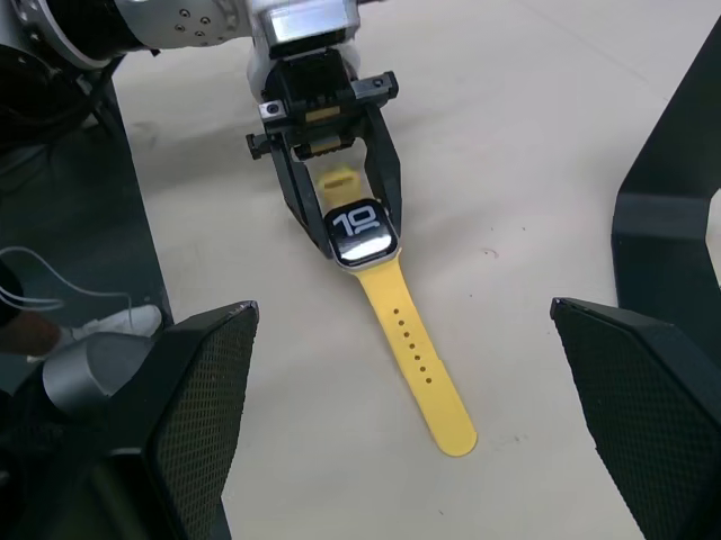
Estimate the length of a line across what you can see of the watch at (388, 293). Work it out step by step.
True span: about 17.6 cm
Endpoints: (330, 172), (466, 454)
Apparent span = sqrt((466 - 330)^2 + (454 - 172)^2) = 313 px
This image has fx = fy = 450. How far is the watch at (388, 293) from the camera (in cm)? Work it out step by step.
Depth = focal length * true span / apparent span = 450 * 17.6 / 313 = 25.3 cm
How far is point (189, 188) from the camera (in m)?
0.333
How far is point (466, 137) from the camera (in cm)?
33.9
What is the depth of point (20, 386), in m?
0.305
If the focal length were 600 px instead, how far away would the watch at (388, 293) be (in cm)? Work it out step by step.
Depth = focal length * true span / apparent span = 600 * 17.6 / 313 = 33.7 cm
